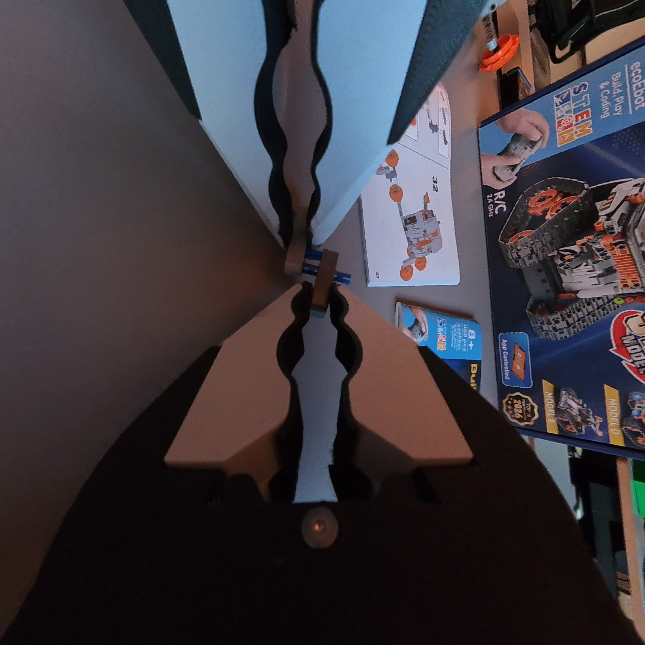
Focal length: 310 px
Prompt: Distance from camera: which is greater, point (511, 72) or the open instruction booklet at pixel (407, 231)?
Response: point (511, 72)

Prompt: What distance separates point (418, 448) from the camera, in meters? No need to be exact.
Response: approx. 0.07 m

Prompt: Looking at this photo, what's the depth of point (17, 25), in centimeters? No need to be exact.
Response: approx. 9 cm

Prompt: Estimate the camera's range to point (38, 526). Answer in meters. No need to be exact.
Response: approx. 0.09 m

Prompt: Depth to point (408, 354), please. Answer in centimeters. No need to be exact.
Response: approx. 9 cm

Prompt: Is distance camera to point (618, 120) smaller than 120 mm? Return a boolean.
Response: false

